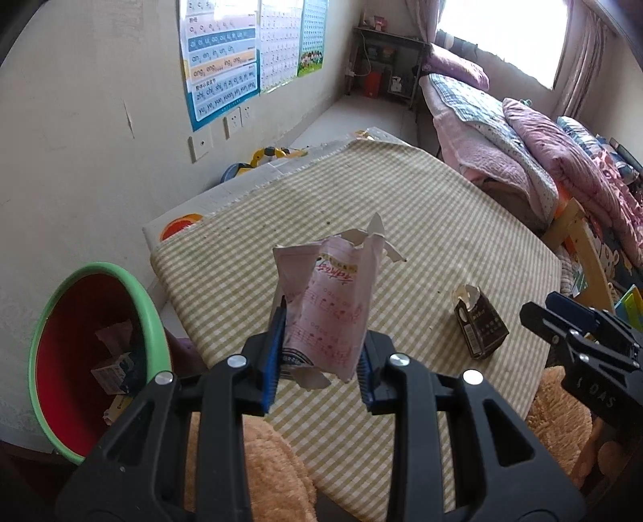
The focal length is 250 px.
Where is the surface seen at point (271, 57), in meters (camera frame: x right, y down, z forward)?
(-0.200, -0.797, 0.766)

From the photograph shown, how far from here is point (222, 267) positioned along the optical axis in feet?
0.88

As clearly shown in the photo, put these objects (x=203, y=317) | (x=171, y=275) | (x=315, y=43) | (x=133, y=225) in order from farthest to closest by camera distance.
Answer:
(x=315, y=43) → (x=133, y=225) → (x=171, y=275) → (x=203, y=317)

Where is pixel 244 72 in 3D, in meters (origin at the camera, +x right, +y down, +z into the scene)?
(-0.266, -0.637, 0.674)

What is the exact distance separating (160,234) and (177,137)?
1.368 ft

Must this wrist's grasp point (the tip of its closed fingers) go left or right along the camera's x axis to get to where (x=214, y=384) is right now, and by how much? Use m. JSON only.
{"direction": "left", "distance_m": 0.032}

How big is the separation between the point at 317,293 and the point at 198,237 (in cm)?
24.8

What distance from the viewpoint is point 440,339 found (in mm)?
234

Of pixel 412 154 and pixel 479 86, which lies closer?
pixel 412 154

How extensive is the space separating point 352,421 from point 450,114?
976 mm

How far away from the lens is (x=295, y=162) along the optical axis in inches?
15.98

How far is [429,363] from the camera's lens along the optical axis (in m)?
0.22

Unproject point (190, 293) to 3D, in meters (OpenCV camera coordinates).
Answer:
(-0.141, 0.045, 0.242)

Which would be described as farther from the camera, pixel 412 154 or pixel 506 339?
pixel 412 154

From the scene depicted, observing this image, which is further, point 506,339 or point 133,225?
point 133,225

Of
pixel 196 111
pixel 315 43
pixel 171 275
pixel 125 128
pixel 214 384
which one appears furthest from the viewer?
pixel 315 43

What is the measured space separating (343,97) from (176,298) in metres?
2.32

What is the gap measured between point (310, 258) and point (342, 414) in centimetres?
15.8

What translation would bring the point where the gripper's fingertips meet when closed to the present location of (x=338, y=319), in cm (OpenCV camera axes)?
(0.7, -0.9, -3.9)

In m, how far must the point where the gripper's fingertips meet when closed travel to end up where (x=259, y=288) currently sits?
0.14

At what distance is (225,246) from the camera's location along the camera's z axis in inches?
11.26

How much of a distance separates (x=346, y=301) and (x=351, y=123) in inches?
70.73

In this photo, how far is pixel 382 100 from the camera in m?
2.05

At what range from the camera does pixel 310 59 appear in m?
1.09

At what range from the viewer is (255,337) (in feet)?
0.30

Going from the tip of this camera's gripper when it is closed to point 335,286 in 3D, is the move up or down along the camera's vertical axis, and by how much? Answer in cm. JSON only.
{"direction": "up", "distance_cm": 2.1}

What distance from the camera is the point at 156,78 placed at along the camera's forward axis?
374 mm
